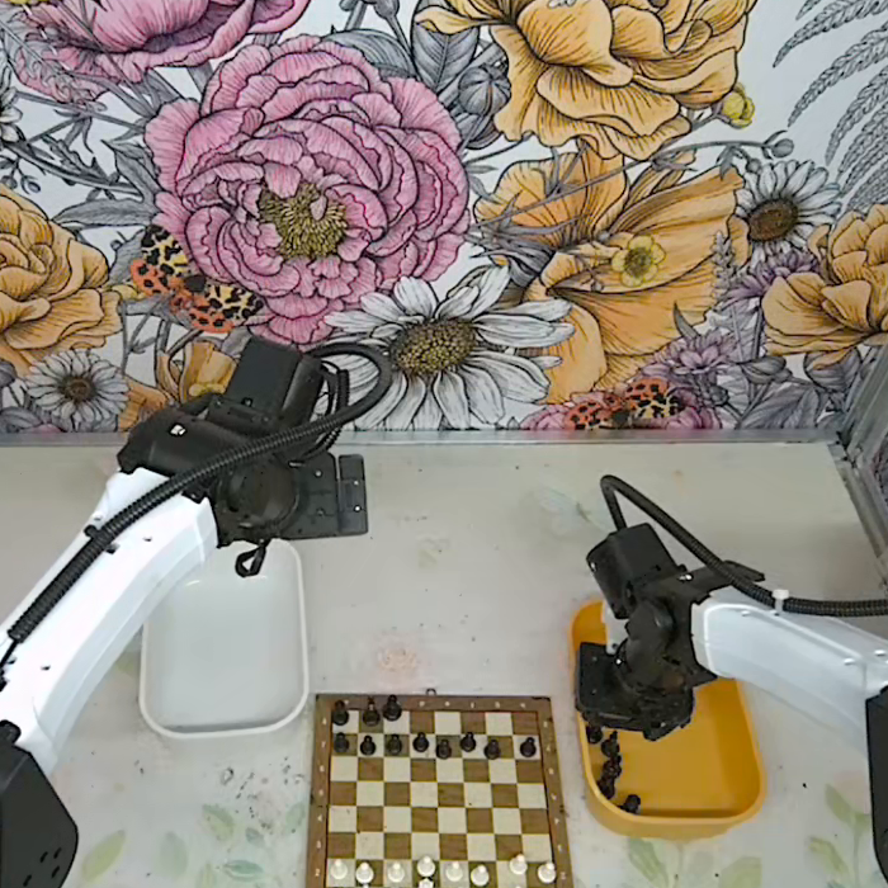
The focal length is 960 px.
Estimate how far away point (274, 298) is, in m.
1.13
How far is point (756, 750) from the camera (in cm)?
90.2
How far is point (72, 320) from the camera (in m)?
1.16
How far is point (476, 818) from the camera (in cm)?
90.2
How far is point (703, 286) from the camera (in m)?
1.11
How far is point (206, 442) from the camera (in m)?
0.59
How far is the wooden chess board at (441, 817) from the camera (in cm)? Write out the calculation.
Real size ≈ 24.1 cm
Edges: (312, 815), (570, 819)
Apparent size = √((570 - 312)² + (819 - 815)²) = 258 px
Depth = focal length · real size / apparent size = 960 · 24.1 / 258 = 89.7 cm
